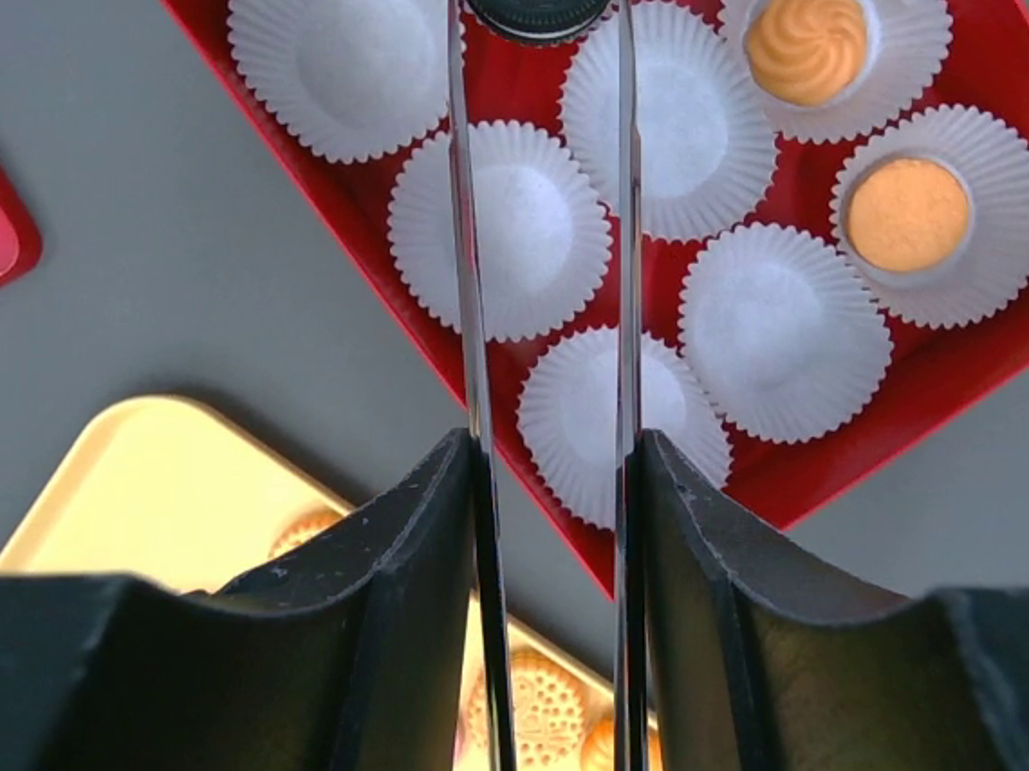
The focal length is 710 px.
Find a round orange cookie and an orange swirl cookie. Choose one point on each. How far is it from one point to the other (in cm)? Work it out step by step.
Round orange cookie: pixel (908, 212), depth ≈ 25.2 cm
Orange swirl cookie: pixel (807, 44), depth ≈ 23.7 cm
Gap across the image ≈ 6.8 cm
Depth gap = 25.2 − 23.7 = 1.5 cm
Distance = √(gap across the image² + depth gap²) = √(6.8² + 1.5²) = 7.0 cm
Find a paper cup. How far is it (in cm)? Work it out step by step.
Location: (338, 8)
Opposite edges: (228, 36), (444, 36)
Span in pixels = 444 − 228 = 216 px
Physical span ≈ 6.7 cm
Depth = focal length × physical span / span in pixels = 710 × 6.7 / 216 = 22.0 cm
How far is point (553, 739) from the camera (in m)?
0.281
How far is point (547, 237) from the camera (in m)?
0.243
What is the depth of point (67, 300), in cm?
26.5
